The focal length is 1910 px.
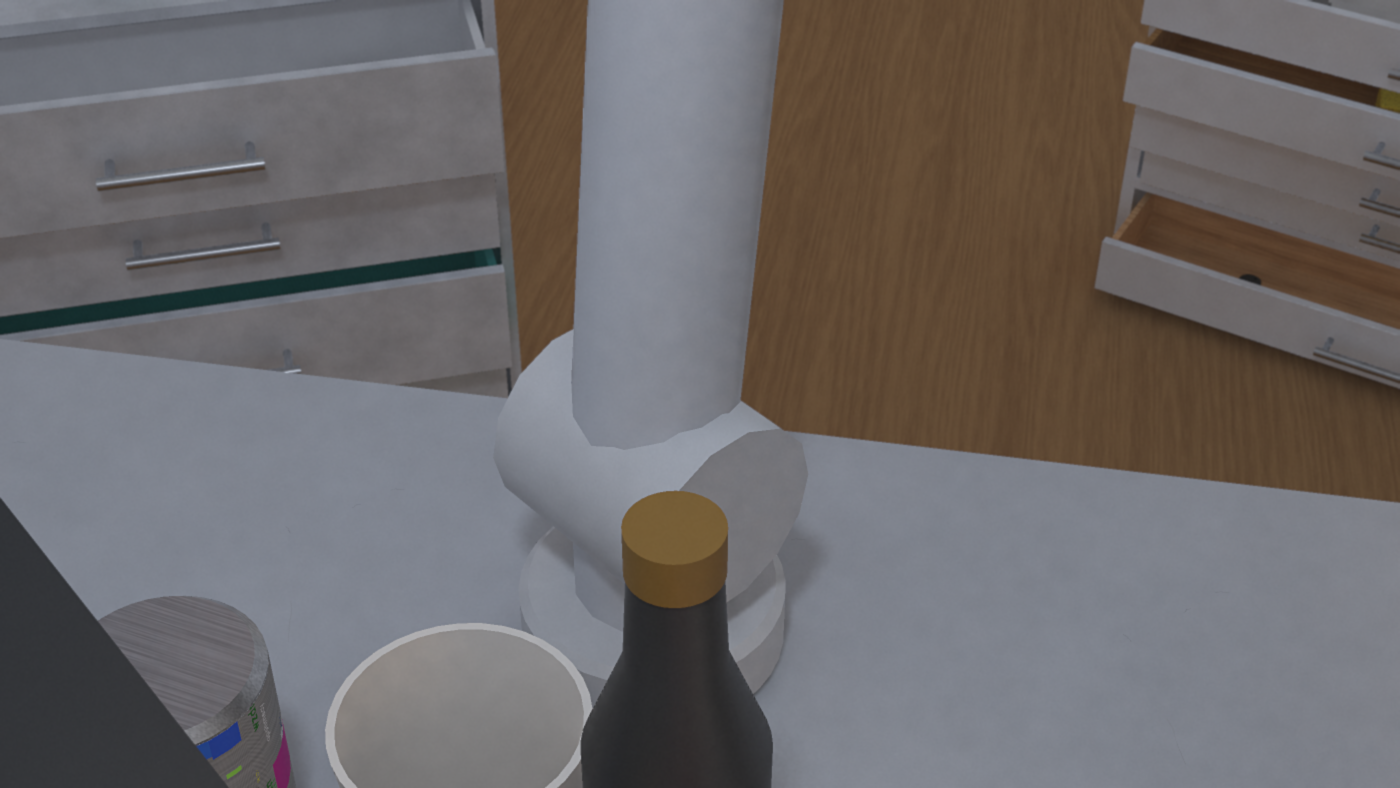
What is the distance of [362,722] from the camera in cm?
66.2

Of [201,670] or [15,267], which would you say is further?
[15,267]

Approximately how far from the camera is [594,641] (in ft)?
2.521

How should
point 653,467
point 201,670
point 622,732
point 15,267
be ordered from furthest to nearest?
point 15,267
point 653,467
point 201,670
point 622,732

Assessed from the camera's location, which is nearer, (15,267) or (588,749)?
(588,749)

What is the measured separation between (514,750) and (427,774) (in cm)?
3.3

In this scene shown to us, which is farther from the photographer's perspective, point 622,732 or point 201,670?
point 201,670

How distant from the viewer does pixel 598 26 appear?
62.9 centimetres

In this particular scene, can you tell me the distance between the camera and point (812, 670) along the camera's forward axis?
803mm

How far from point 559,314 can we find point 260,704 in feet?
5.632

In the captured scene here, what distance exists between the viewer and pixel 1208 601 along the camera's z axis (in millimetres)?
835

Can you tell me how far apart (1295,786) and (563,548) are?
31.2 centimetres

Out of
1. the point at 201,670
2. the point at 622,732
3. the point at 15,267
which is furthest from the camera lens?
the point at 15,267

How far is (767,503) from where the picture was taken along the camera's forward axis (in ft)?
2.433

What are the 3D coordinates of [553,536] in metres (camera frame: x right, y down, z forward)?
(-0.063, 0.061, 0.815)

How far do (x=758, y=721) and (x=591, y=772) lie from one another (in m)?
0.053

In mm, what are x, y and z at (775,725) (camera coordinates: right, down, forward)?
(31, 135, 780)

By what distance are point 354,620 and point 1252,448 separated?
155.4 centimetres

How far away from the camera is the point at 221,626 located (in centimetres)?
67.2

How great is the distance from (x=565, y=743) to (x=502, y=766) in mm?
43

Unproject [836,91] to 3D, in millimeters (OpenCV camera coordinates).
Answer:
(198, -439, 2773)

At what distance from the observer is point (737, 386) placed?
0.722m

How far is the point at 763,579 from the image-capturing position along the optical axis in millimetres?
795
